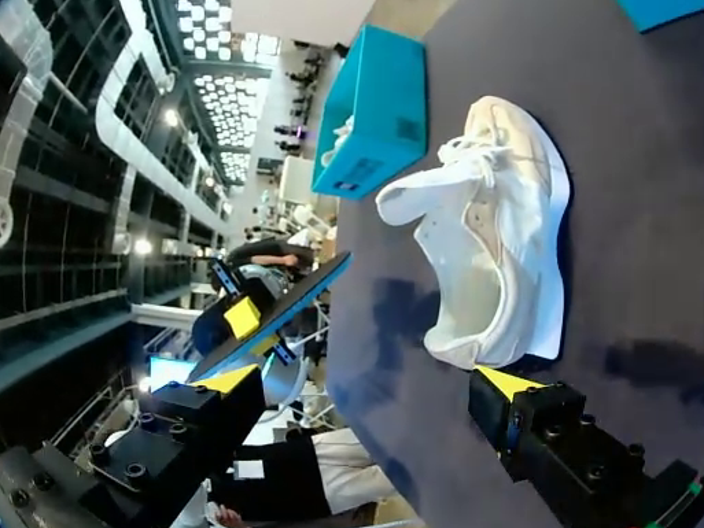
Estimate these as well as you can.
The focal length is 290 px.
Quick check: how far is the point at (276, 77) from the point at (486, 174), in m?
7.87 meters

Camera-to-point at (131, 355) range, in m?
5.11 meters

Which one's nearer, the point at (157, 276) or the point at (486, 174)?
the point at (486, 174)

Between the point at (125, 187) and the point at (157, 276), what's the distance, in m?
2.57 meters

